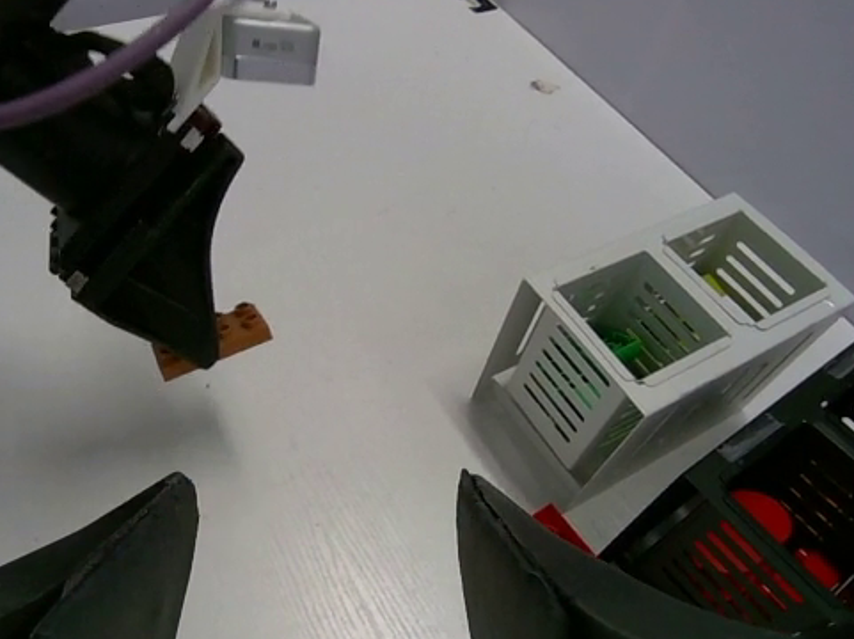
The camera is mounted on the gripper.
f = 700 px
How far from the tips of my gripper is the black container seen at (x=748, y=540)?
10.7 in
